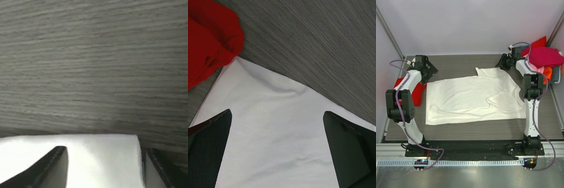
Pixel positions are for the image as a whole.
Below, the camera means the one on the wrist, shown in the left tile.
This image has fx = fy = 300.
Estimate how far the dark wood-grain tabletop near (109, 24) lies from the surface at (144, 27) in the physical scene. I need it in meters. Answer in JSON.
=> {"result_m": 0.020}
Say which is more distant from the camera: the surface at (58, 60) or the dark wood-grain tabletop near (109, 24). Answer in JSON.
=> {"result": "surface at (58, 60)"}
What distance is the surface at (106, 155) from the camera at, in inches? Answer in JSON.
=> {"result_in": 6.4}
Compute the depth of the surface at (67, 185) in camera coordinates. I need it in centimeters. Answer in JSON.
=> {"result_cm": 18.4}
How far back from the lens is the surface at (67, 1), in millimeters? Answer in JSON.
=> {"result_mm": 169}
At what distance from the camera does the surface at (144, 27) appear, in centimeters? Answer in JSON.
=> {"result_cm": 14.3}
